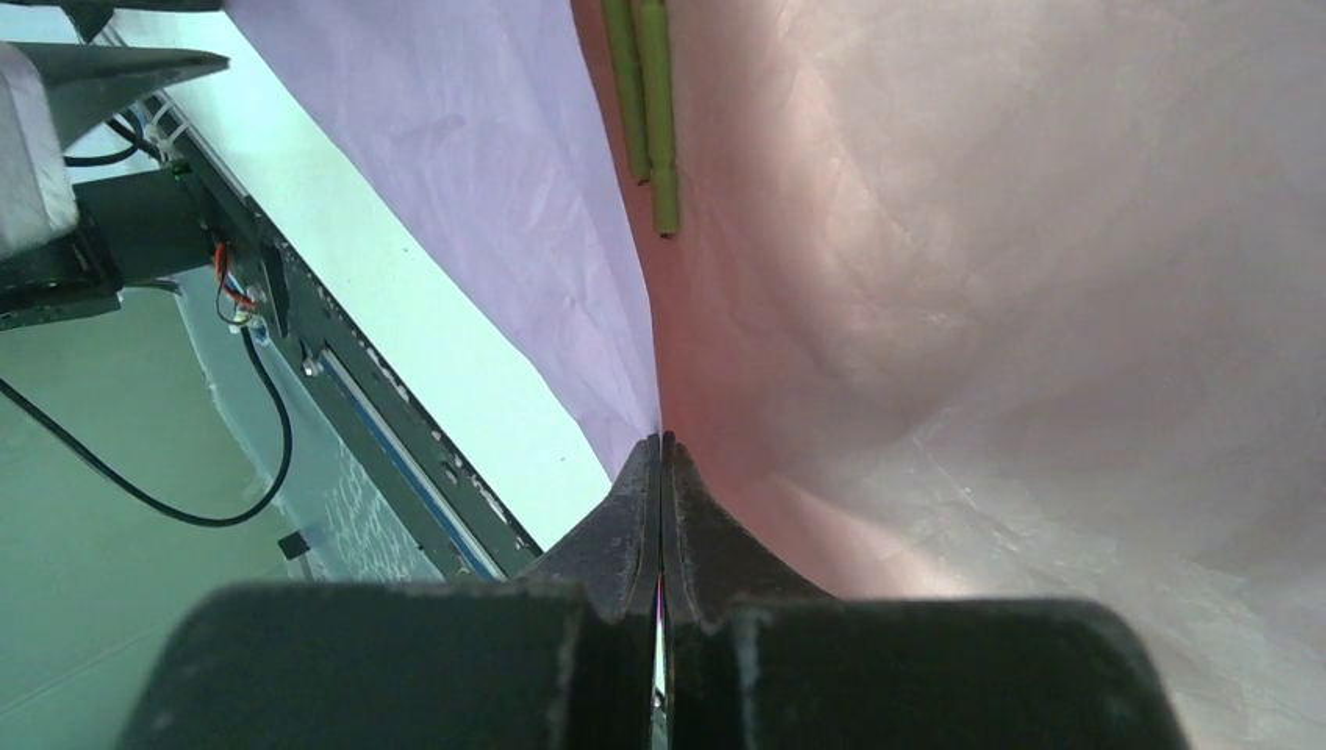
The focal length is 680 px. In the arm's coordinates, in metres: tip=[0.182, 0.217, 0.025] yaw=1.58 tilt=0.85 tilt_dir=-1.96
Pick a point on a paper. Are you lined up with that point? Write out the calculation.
Paper: at (938, 313)
Going straight down, the gripper lands at: (711, 420)
Offset right in the picture: about 0.044 m
Offset up in the picture: about 0.045 m
Picture right, in the arm's axes = (cos(yaw), sin(yaw)) = (cos(1.58), sin(1.58)) = (-0.009, 1.000)
Picture up, in the arm's axes = (-sin(yaw), cos(yaw)) = (-1.000, -0.009)
Move = offset right * picture right + offset up * picture up = 0.044 * (-0.009, 1.000) + 0.045 * (-1.000, -0.009) = (-0.045, 0.044) m
New position = tip + move = (0.182, 0.217) + (-0.045, 0.044) = (0.137, 0.261) m
Length of the move = sqrt((-0.045)^2 + 0.044^2) = 0.063 m
Lined up (within 0.02 m)? 0.063 >= 0.02, so no
